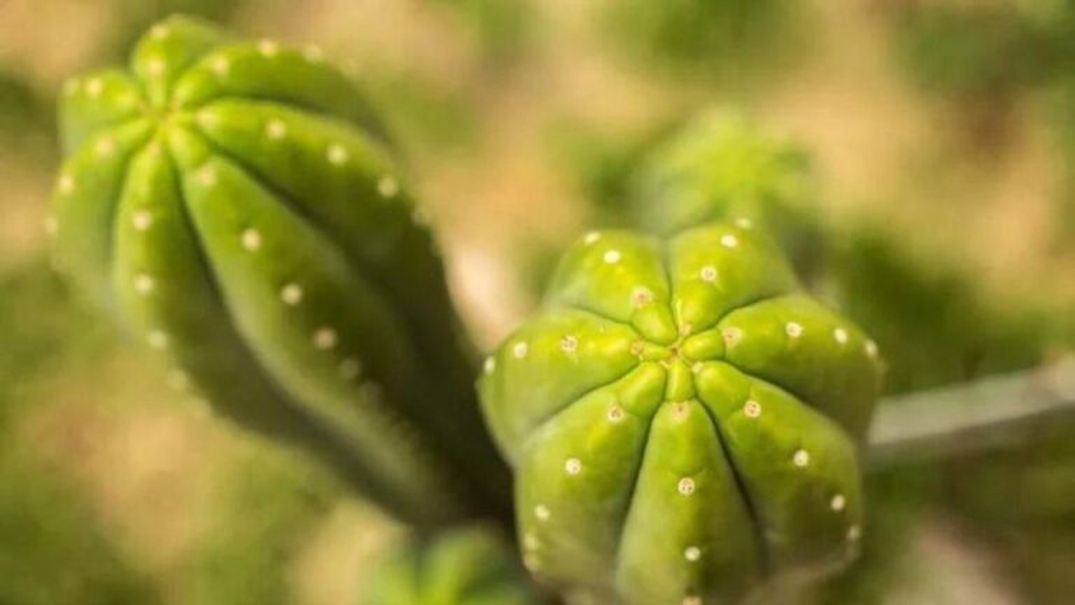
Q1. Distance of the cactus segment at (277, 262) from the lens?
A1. 531 mm.

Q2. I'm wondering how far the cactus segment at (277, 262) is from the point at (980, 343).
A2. 272 mm.

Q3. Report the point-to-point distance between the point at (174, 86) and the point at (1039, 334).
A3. 301 mm.

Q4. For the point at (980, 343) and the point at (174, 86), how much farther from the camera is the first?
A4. 188 mm.

